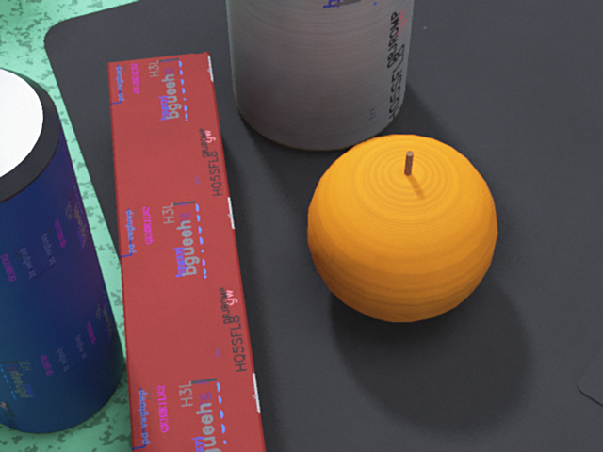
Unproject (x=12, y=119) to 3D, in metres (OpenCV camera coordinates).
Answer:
(-0.077, -0.029, 0.293)

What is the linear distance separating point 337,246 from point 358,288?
16 mm

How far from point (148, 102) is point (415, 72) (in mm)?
130

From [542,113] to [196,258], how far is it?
0.588 feet

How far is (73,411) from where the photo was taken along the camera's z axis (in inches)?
14.71

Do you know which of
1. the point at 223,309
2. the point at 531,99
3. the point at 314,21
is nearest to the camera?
the point at 223,309

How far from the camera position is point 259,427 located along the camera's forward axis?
33.6 cm

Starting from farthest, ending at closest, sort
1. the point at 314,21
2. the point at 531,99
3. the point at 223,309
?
1. the point at 531,99
2. the point at 314,21
3. the point at 223,309

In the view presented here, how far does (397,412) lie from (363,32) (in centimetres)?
13.9

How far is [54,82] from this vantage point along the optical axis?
0.49m

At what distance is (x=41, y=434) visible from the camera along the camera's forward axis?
1.261 feet

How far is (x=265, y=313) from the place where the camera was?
41.1 cm

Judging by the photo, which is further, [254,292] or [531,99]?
[531,99]

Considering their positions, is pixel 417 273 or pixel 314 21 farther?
pixel 314 21

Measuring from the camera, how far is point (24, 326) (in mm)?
325

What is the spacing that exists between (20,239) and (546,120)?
254mm

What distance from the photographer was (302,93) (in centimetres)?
42.7

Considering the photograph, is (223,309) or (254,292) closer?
(223,309)

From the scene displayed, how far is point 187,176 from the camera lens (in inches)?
15.57

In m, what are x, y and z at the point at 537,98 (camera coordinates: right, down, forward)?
(0.102, -0.055, 0.476)

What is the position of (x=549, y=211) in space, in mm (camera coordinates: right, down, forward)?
(99, -6, 439)

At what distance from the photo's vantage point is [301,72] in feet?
1.37

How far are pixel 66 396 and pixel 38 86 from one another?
113 mm
